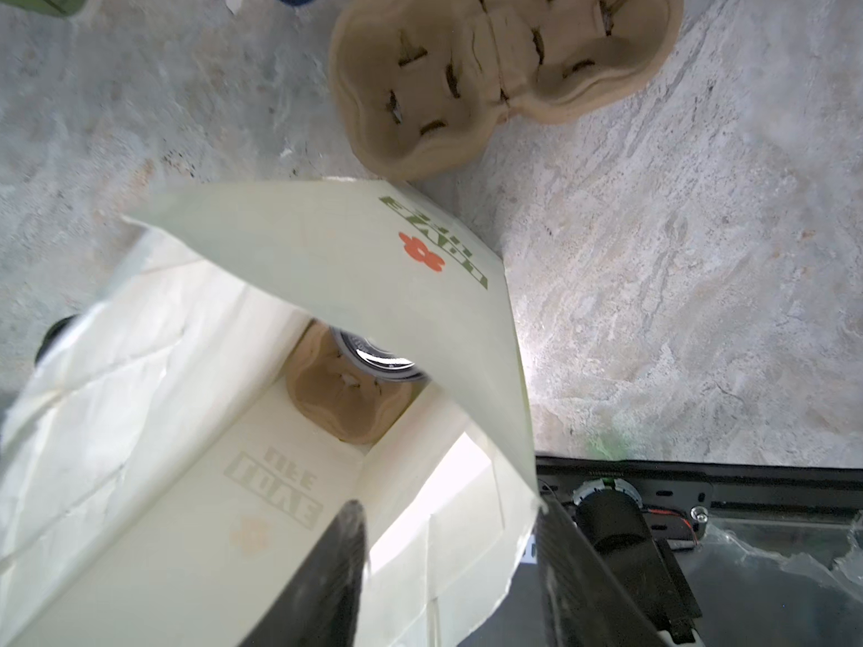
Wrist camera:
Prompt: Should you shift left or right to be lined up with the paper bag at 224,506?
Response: Left!

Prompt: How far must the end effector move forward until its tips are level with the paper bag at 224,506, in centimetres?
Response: That'd be 9.6 cm.

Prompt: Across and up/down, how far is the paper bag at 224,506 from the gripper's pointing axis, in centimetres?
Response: Go 14.0 cm left and 12.1 cm down.

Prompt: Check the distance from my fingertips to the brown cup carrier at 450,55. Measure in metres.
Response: Roughly 0.289 m.

